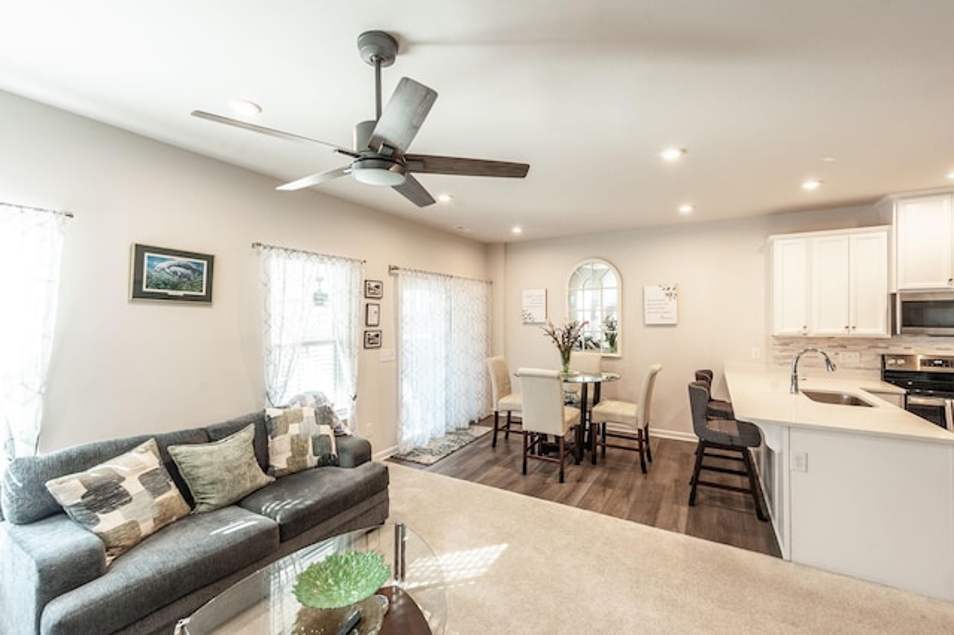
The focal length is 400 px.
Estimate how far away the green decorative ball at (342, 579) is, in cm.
154.2
